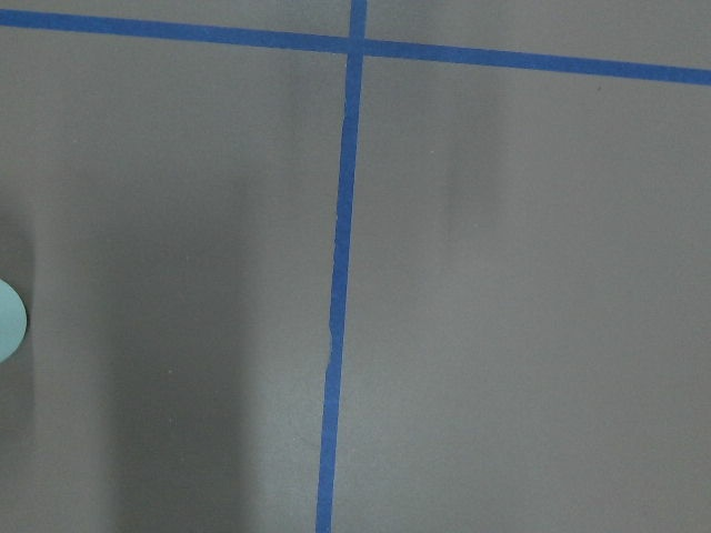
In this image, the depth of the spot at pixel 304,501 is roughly 34 cm.
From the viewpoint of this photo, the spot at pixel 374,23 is 32 cm away.
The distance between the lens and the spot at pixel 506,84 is 33 cm.
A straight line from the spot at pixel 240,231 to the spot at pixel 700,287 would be 31 cm long.
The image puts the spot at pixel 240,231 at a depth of 32 cm.
